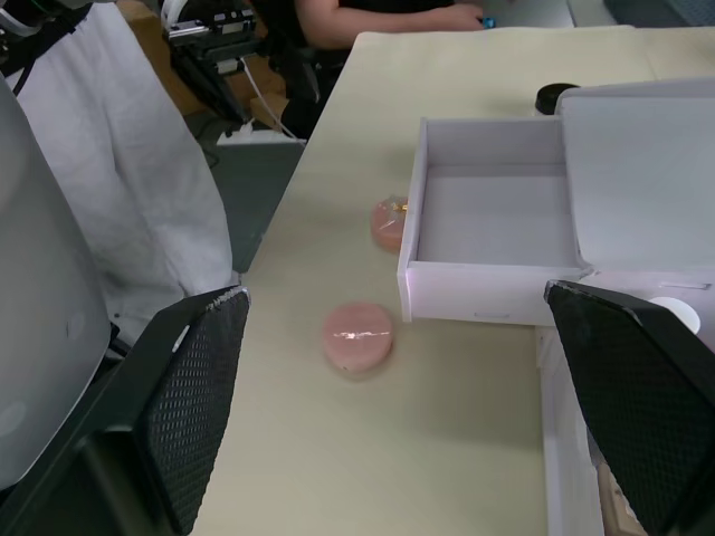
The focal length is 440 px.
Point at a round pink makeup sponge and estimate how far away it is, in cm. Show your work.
Position in the image: (359, 328)
Endpoints: (323, 337), (392, 337)
Size in pixels = 392 - 323 = 69 px
True size ≈ 5.2 cm
Depth = focal length · true size / size in pixels = 440 · 5.2 / 69 = 33.2 cm
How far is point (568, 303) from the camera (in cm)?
9.6
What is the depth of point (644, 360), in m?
0.070
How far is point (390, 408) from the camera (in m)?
0.297
